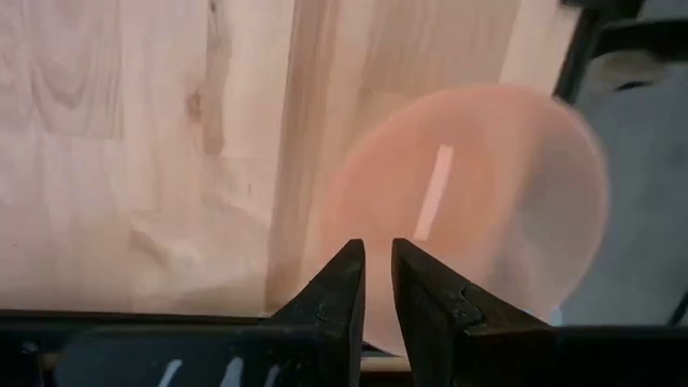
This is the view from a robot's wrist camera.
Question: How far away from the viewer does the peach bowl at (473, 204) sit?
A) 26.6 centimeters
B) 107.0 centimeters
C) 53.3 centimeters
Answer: A)

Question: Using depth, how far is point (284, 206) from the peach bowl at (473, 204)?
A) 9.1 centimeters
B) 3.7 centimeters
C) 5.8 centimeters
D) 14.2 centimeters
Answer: D)

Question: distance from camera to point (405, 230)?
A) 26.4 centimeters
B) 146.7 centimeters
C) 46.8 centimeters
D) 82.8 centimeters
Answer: A)

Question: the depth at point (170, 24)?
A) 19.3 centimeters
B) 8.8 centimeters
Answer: A)

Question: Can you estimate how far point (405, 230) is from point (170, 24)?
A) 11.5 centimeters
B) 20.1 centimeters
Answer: B)

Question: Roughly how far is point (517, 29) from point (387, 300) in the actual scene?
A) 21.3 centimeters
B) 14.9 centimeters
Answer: A)

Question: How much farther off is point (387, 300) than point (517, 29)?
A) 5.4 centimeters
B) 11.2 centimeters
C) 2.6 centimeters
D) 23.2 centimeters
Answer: A)

